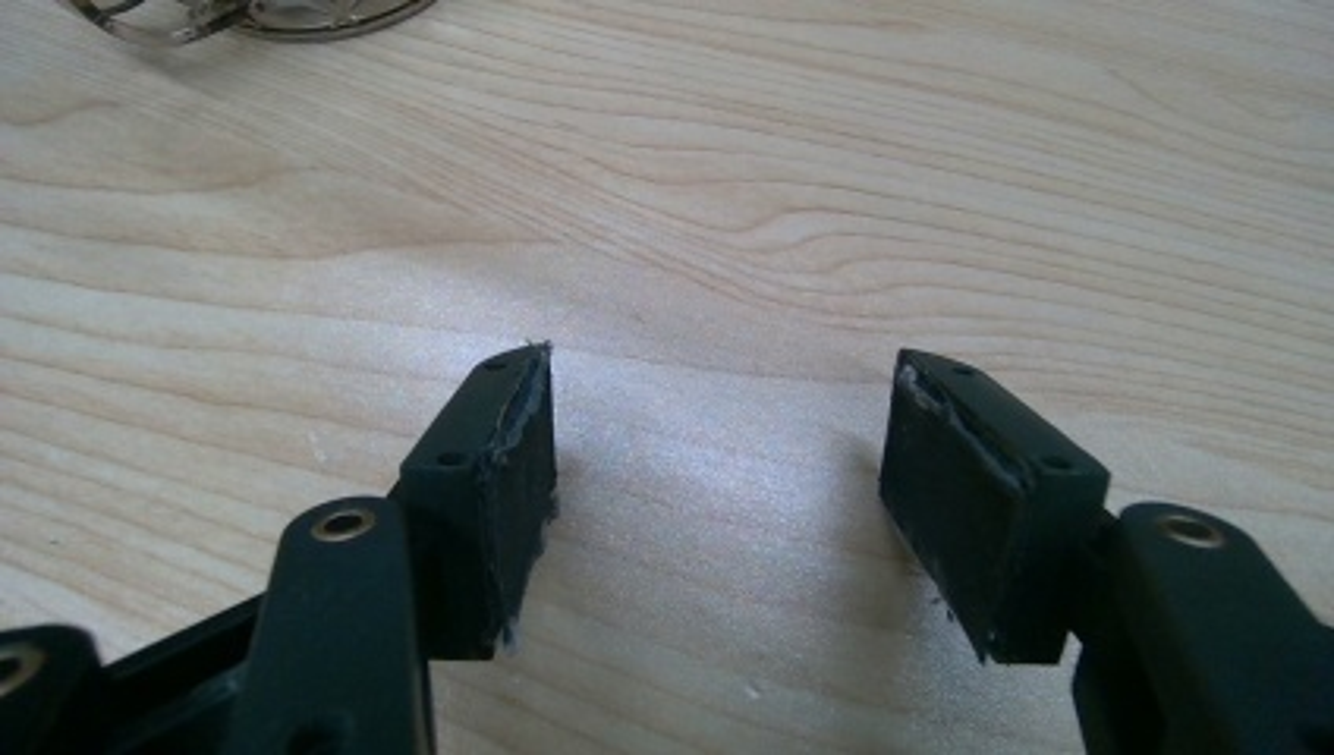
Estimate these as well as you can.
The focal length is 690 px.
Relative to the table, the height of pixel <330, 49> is 0.0 cm.
